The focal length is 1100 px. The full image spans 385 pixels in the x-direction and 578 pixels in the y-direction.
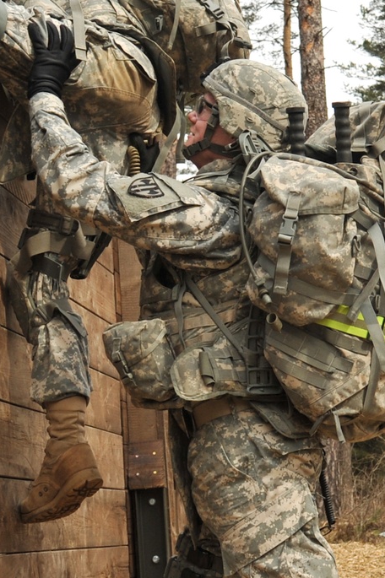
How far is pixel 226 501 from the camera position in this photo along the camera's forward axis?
339cm

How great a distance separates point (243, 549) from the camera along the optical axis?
333 centimetres

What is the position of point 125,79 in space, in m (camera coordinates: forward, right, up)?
(3.97, -0.24, 0.75)

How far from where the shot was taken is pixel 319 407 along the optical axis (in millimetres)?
3330

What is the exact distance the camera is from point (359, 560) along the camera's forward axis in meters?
10.9

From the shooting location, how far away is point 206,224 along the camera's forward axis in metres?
3.38

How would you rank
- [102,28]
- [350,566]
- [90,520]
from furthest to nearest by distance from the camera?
[350,566] → [90,520] → [102,28]

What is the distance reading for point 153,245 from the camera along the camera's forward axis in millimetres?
3366

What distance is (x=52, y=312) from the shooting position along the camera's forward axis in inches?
148

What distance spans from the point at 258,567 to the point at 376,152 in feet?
4.36

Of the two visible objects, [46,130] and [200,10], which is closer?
[46,130]

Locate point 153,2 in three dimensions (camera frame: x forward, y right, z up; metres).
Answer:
(4.15, -0.15, 1.07)

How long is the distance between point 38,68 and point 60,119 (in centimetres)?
26

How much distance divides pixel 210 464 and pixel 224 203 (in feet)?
2.67

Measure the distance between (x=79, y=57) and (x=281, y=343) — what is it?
1.20 metres

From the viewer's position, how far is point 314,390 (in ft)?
10.9

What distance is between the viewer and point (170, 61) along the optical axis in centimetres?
422

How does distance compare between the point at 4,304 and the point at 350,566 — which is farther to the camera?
the point at 350,566

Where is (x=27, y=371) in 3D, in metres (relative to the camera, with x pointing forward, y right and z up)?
(3.99, -0.60, -0.30)

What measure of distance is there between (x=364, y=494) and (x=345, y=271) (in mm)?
12431

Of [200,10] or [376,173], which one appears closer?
[376,173]

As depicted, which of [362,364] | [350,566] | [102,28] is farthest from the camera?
[350,566]

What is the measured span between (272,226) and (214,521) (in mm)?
941
